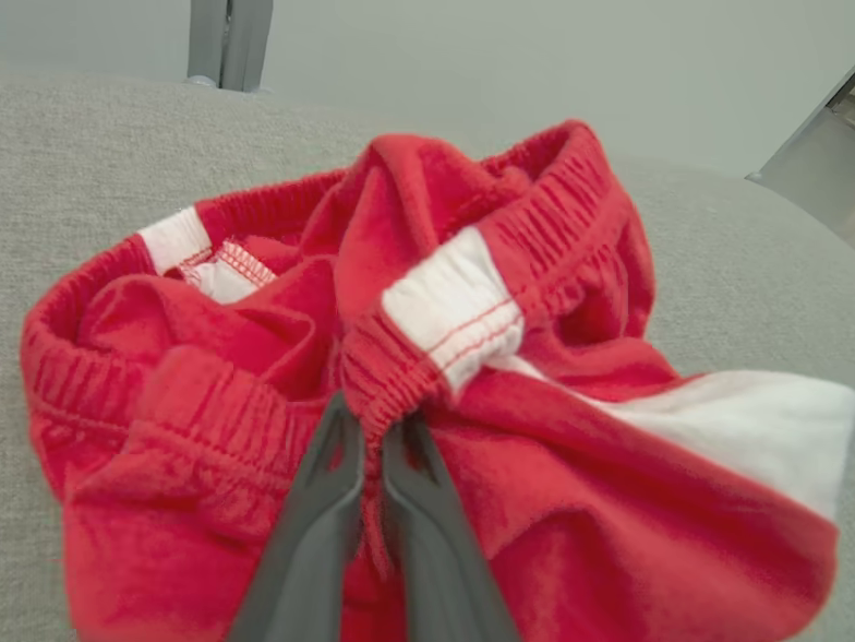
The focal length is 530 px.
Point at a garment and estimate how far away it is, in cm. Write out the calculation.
Position in the image: (425, 280)
Endpoints: (39, 458), (845, 451)
Size in the image = √((845 - 39)² + (458 - 451)²) = 806 px
Actual size ≈ 16.0 cm
Depth = focal length × actual size / size in the image = 530 × 16.0 / 806 = 10.5 cm
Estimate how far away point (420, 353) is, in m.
0.092
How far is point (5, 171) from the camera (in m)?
0.183
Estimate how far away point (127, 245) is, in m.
0.149
